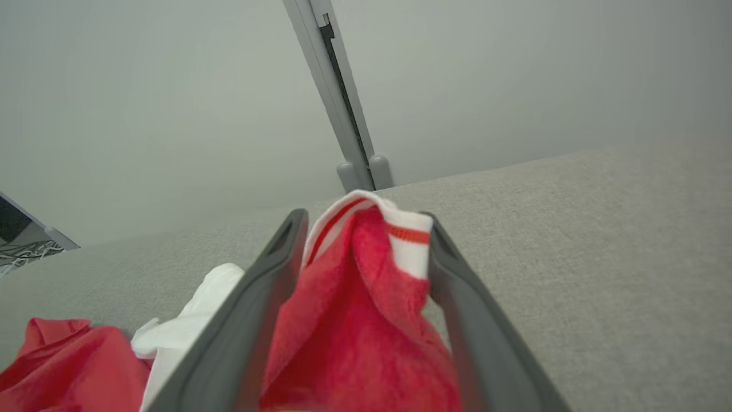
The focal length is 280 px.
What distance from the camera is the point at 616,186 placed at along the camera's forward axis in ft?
0.732

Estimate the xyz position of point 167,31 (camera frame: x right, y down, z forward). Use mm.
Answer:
(-322, -280, 441)

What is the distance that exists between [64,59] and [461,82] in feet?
2.338

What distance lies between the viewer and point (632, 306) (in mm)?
152

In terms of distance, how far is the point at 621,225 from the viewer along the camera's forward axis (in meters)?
0.193

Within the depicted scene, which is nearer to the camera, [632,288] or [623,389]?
[623,389]

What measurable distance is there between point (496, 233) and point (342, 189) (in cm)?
44.2

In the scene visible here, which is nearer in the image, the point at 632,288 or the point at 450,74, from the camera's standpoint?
the point at 632,288

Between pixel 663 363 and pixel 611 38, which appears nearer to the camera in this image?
pixel 663 363

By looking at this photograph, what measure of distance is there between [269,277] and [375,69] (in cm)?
45.4

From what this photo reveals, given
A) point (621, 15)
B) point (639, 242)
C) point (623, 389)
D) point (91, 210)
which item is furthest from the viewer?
point (91, 210)

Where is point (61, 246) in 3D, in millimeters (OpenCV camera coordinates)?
(-981, 140, 854)

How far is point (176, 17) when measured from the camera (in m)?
0.428

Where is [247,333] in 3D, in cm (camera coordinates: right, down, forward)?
(-2.7, 3.0, 6.3)

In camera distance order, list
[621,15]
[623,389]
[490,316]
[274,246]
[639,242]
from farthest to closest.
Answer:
[621,15]
[639,242]
[623,389]
[274,246]
[490,316]

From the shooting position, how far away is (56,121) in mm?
565

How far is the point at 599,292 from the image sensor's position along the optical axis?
6.39 inches

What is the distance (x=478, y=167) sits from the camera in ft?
1.849

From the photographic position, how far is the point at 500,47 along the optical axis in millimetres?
420

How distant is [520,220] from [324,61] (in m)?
0.399

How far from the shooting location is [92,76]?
49.8 centimetres

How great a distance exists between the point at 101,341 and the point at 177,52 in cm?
45.7

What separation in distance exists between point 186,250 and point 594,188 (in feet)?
1.364
